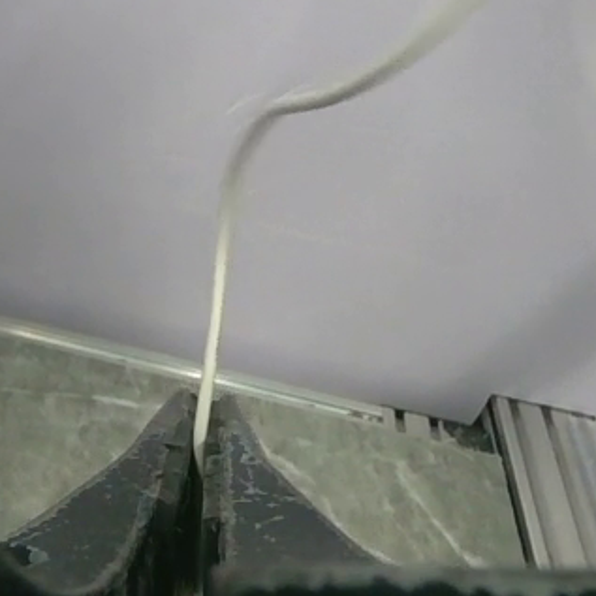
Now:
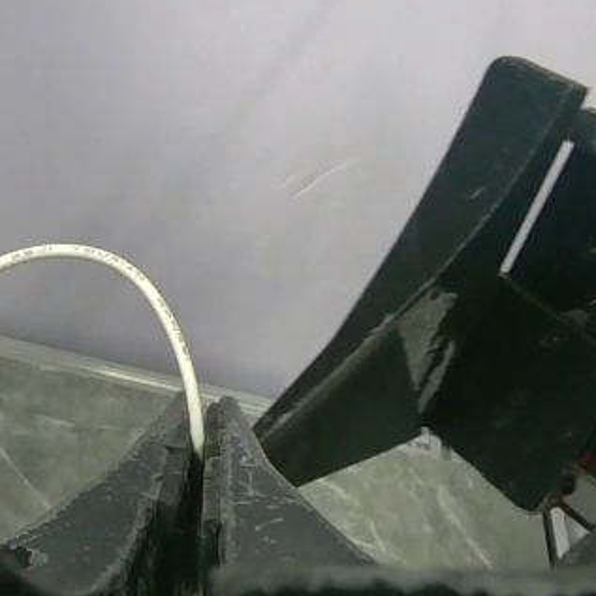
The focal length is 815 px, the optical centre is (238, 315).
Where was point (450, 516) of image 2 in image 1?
[411, 493]
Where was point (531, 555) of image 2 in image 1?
[500, 536]
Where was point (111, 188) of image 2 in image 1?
[28, 108]
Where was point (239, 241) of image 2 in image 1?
[178, 177]
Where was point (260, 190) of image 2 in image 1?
[205, 115]
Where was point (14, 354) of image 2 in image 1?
out of view
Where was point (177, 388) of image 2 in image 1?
[100, 349]
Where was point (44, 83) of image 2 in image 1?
out of view
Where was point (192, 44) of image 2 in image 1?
out of view
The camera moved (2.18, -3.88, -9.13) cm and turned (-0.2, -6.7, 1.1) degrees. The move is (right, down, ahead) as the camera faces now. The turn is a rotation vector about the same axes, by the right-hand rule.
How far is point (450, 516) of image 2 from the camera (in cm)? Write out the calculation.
Same point in image 1: (411, 493)
Lens distortion: small
Without the rotation = (411, 493) rotated by (0.2, 6.7, -1.1) degrees = (517, 491)
Disparity in x = 517 - 450 = 67 px
Pixels from centre = 517 - 238 = 279 px
Depth = (focal length × move right - pixels from centre × move ahead) / disparity = (815 × 2.18 - 279 × (-9.13)) / 67 = (1776.7 - (-2547.27)) / 67 = 4323.97 / 67 = 64.5 cm
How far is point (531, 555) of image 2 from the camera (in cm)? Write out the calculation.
Same point in image 1: (500, 536)
Lens distortion: small
Without the rotation = (500, 536) rotated by (0.2, 6.7, -1.1) degrees = (614, 537)
Disparity in x = 614 - 531 = 83 px
Pixels from centre = 614 - 238 = 376 px
Depth = (focal length × move right - pixels from centre × move ahead) / disparity = (815 × 2.18 - 376 × (-9.13)) / 83 = (1776.7 - (-3432.88)) / 83 = 5209.58 / 83 = 62.8 cm
